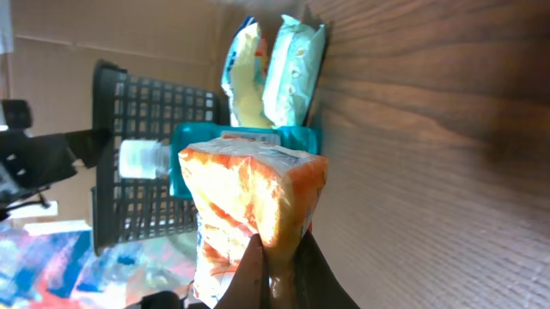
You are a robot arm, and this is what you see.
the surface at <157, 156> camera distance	22.9 cm.
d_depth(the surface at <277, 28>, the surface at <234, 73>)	5.3 cm.
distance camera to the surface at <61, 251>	94.1 cm.
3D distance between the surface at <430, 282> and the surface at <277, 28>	35.8 cm.
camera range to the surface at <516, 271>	11.5 cm.
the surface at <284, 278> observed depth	7.6 cm.
